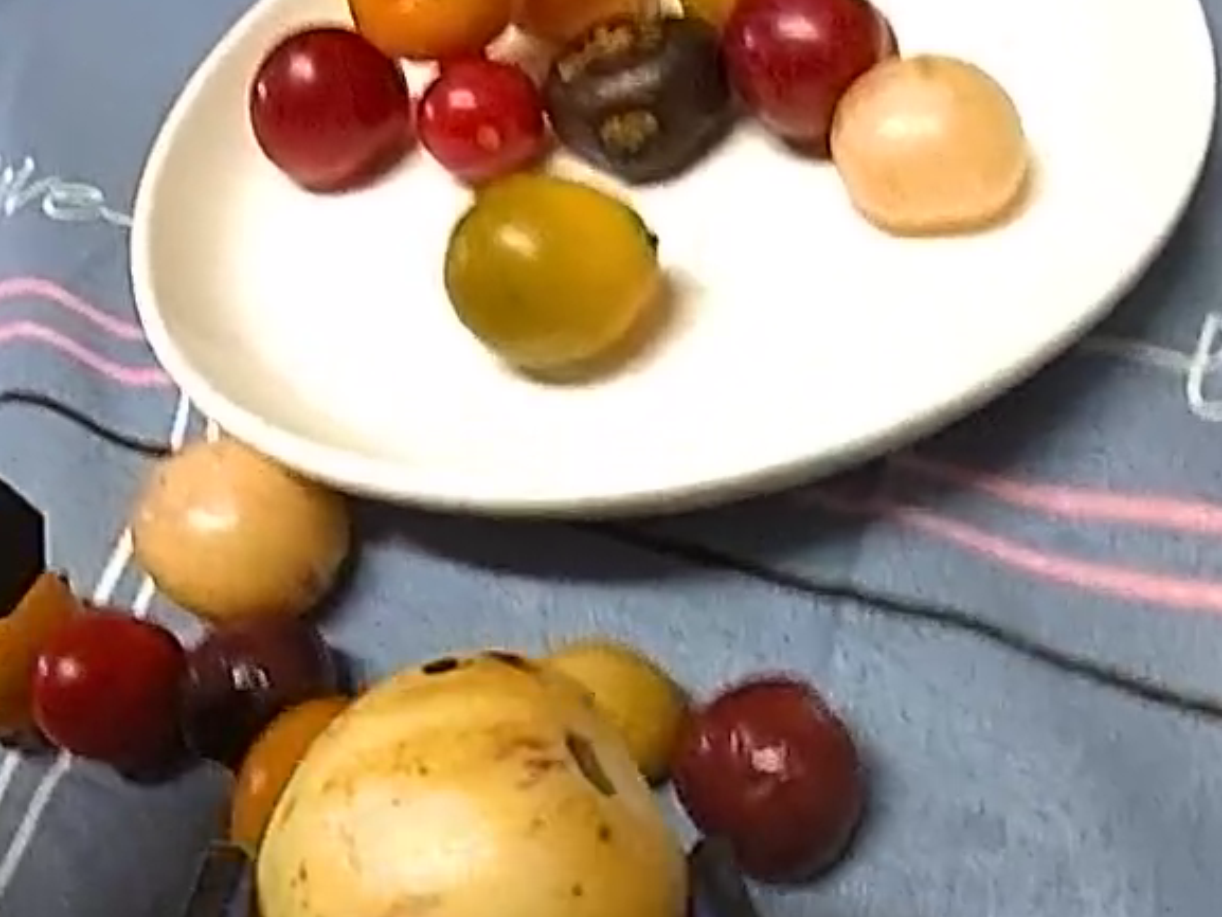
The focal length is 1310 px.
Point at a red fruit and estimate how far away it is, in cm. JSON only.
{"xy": [322, 100], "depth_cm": 30.8}
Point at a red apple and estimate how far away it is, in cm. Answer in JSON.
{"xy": [805, 32], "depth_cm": 25.7}
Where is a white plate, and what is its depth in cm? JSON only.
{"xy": [816, 337], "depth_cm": 25.2}
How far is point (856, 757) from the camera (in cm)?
19.4
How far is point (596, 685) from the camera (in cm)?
21.1
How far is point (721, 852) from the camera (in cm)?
11.6
